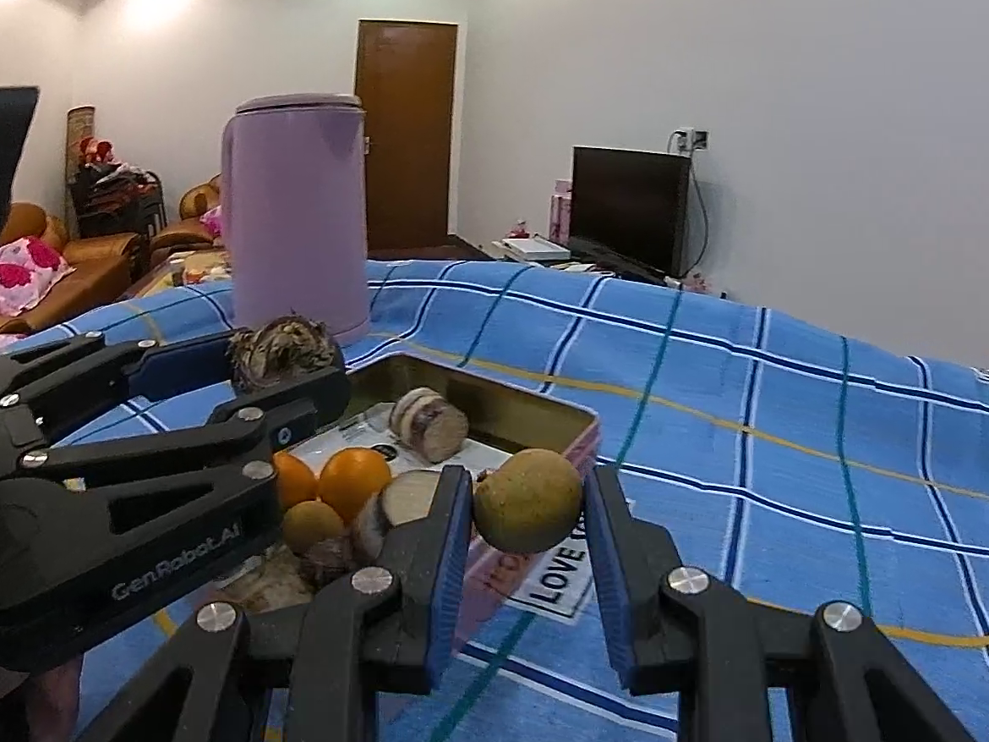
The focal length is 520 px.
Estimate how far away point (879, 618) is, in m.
0.182
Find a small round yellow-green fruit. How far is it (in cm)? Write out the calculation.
Location: (528, 502)
Opposite edges: (485, 540), (574, 468)
Size in pixels = √((574 − 485)² + (540 − 468)²) = 114 px
Physical size ≈ 2.7 cm
Depth = focal length × physical size ÷ size in pixels = 520 × 2.7 ÷ 114 = 12.3 cm
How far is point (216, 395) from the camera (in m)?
0.345
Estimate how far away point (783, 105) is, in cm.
138.5
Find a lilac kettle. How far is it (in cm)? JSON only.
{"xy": [294, 200], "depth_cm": 39.6}
